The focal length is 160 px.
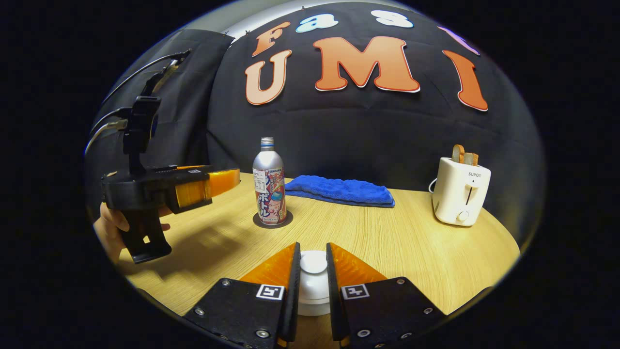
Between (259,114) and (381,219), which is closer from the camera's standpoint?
(381,219)

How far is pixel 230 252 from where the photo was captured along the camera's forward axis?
22.5 cm

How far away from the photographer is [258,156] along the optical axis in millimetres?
280

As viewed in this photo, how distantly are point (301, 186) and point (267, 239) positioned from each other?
250mm

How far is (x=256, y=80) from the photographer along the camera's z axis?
0.589 m

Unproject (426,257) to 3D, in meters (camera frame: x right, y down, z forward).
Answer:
(0.209, 0.163, 0.189)

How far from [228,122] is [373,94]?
0.734 m

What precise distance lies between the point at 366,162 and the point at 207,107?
1035 millimetres

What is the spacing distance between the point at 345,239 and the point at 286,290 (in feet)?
0.753

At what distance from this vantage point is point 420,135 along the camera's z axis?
40.3 centimetres

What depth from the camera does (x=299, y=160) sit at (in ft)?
2.057

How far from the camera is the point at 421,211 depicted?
1.175 ft

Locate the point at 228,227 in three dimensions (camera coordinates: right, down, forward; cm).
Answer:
(-19.2, 12.9, 30.4)

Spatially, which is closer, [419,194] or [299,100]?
[419,194]

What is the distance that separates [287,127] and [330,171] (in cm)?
26.7

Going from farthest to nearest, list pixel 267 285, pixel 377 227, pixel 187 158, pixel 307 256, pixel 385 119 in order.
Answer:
pixel 187 158 > pixel 385 119 > pixel 377 227 > pixel 307 256 > pixel 267 285

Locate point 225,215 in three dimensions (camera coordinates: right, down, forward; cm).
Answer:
(-22.8, 11.2, 35.8)

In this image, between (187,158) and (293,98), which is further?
(187,158)

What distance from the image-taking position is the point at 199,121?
740 millimetres

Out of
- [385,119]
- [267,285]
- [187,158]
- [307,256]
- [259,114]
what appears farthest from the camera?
[187,158]

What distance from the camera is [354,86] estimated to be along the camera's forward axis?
43.6 centimetres

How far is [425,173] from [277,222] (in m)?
0.519

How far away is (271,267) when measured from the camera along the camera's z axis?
10.1 centimetres
